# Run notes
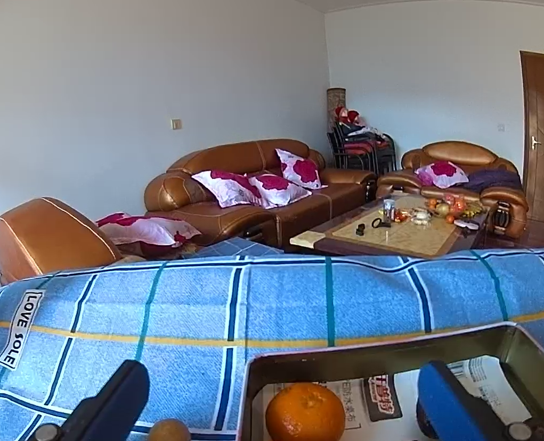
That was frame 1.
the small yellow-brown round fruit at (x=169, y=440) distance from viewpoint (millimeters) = 154
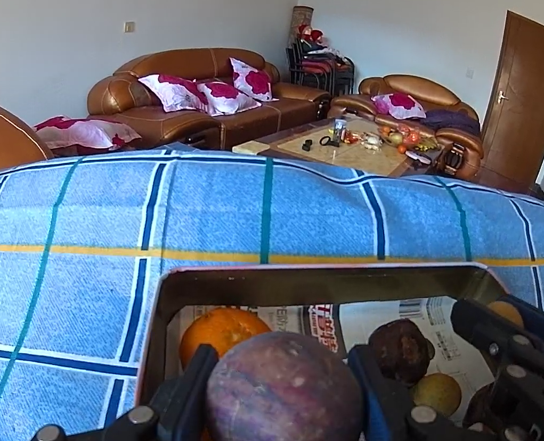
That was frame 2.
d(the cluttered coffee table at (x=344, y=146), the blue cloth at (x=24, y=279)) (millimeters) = 1553
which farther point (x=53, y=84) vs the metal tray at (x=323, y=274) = point (x=53, y=84)
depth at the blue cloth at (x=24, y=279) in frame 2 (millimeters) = 176
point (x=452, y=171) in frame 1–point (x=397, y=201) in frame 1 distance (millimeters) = 1383
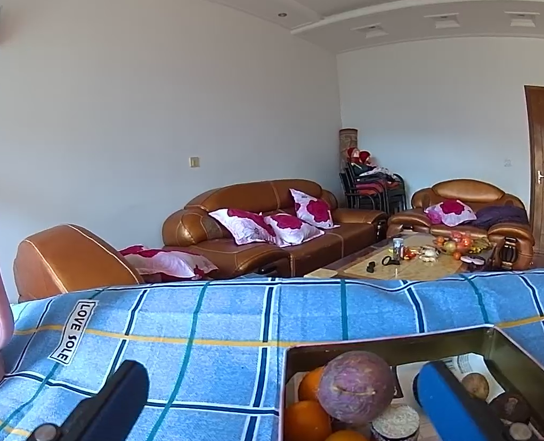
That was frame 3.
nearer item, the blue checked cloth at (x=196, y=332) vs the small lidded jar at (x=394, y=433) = small lidded jar
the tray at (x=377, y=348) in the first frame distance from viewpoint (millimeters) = 189
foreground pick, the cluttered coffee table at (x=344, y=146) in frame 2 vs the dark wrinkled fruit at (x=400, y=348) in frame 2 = dark wrinkled fruit
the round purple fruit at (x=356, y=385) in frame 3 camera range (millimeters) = 161
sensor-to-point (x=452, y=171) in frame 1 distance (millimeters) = 2917
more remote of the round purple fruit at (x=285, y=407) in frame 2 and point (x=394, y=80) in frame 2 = point (x=394, y=80) in frame 2
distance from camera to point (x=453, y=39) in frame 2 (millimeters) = 3008
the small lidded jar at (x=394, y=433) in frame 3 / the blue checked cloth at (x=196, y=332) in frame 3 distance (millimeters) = 223
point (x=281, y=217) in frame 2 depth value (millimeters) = 216
